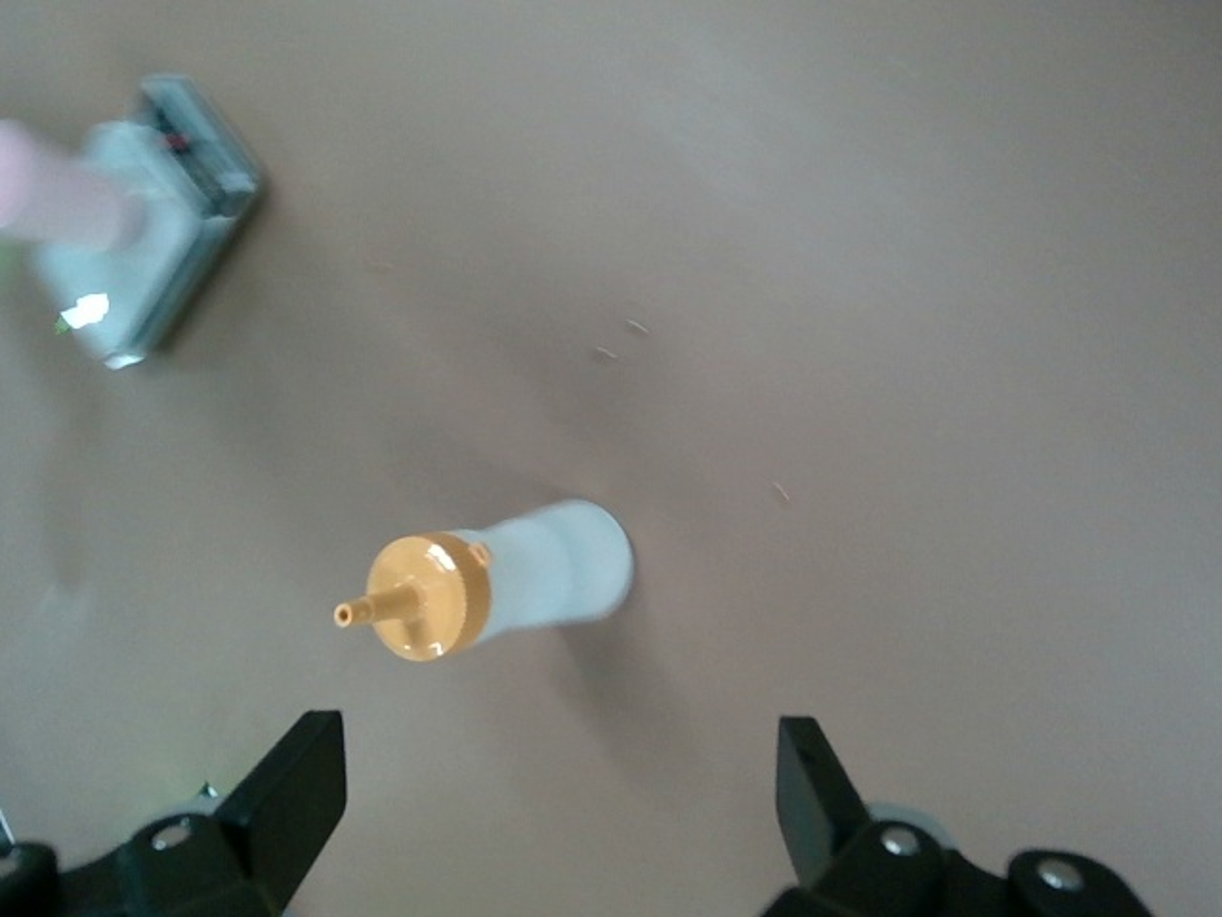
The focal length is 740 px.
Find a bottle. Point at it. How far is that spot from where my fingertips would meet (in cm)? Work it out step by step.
Where the fingertips would meet: pixel (567, 730), depth ≈ 16.4 cm
Bottle: pixel (447, 591), depth ≈ 30.1 cm
Forward = object depth − fingertip depth = 30.1 − 16.4 = 13.7 cm
Right of the fingertips ≈ -5.8 cm
Down from the fingertips ≈ -0.7 cm
Straight-line distance = √(forward² + right² + down²) = √(13.7² + (-5.8)² + (-0.7)²) = 14.9 cm
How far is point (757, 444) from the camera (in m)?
0.410
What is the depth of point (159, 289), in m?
0.570
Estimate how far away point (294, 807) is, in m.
0.127
